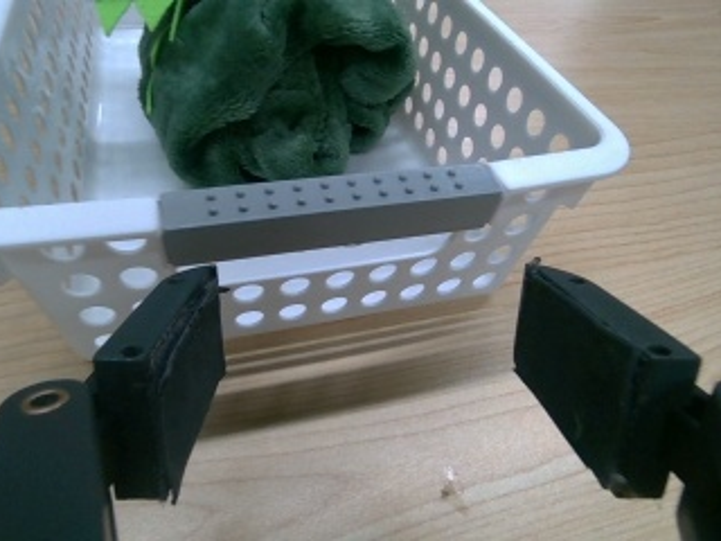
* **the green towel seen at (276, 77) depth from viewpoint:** 174 millimeters
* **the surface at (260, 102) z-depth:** 172 millimeters
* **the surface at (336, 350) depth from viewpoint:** 172 millimeters
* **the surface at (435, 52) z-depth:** 218 millimeters
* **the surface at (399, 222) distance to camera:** 119 millimeters
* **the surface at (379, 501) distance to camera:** 142 millimeters
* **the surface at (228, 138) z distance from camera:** 181 millimeters
